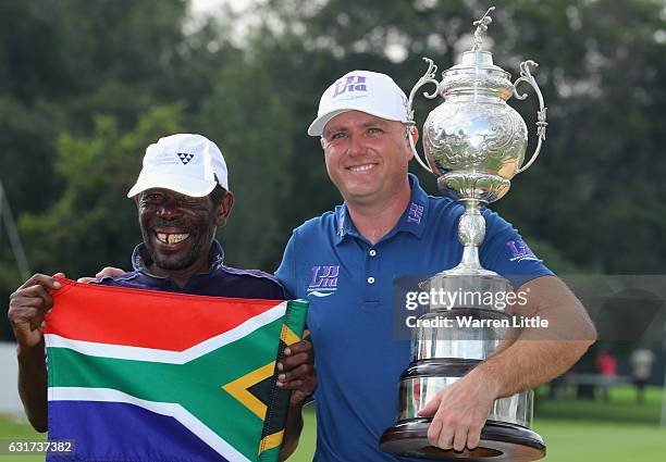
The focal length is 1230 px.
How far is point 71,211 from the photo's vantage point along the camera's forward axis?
26562 millimetres

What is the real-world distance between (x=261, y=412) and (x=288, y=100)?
99.0ft

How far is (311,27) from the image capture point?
1412 inches

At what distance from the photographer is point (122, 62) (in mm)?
37344

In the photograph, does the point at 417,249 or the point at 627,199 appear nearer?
the point at 417,249

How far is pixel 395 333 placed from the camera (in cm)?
422

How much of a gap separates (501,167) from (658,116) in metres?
33.4

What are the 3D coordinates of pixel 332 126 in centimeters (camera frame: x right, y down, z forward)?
(0, -37, 441)

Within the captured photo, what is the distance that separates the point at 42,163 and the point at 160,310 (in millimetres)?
28013

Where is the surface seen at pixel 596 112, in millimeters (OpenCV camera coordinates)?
(7544, -3391, 35219)

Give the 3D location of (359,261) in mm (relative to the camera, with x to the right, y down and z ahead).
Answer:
(94, 107, 4344)

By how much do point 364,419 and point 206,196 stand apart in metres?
0.98

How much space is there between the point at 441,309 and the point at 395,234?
19.3 inches

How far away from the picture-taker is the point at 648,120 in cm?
3600

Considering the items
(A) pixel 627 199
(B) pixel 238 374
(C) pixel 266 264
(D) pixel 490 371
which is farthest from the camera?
(A) pixel 627 199

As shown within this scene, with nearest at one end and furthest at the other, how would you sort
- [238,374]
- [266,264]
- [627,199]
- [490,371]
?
1. [490,371]
2. [238,374]
3. [266,264]
4. [627,199]

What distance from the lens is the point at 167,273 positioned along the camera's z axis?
4555mm

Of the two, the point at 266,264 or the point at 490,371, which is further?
the point at 266,264

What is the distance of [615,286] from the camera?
4457 millimetres

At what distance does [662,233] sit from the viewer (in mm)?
34125

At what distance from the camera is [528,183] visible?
3300 centimetres

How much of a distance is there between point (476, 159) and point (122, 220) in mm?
22648
